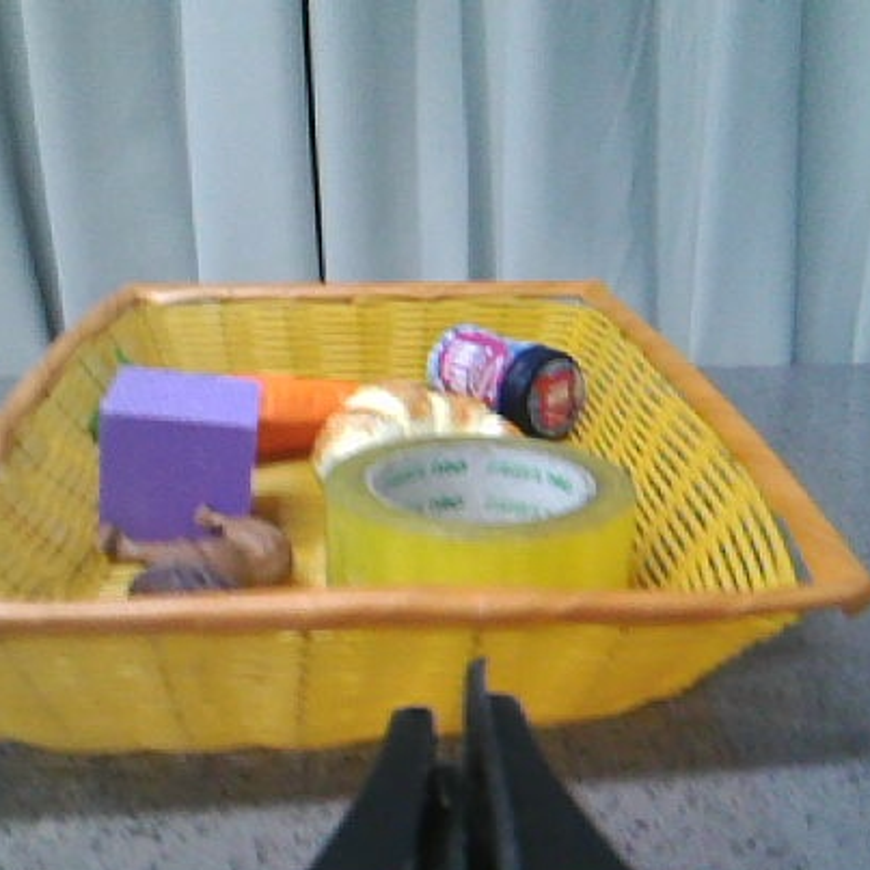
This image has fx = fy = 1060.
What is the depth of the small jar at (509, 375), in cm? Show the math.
Real size ≈ 8.7 cm
Edges: (439, 340), (580, 410)
Size in pixels = √((580 − 439)² + (410 − 340)²) = 157 px
Distance = focal length × real size / size in pixels = 1060 × 8.7 / 157 = 58.7 cm
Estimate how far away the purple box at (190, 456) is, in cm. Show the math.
Real size ≈ 6.0 cm
Edges: (99, 449), (254, 461)
Size in pixels = √((254 − 99)² + (461 − 449)²) = 155 px
Distance = focal length × real size / size in pixels = 1060 × 6.0 / 155 = 41.0 cm
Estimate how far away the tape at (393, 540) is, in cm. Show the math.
Real size ≈ 10.2 cm
Edges: (326, 509), (633, 514)
Size in pixels = √((633 − 326)² + (514 − 509)²) = 307 px
Distance = focal length × real size / size in pixels = 1060 × 10.2 / 307 = 35.2 cm
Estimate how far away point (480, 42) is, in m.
0.70
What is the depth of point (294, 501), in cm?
50.0
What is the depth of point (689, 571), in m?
0.37
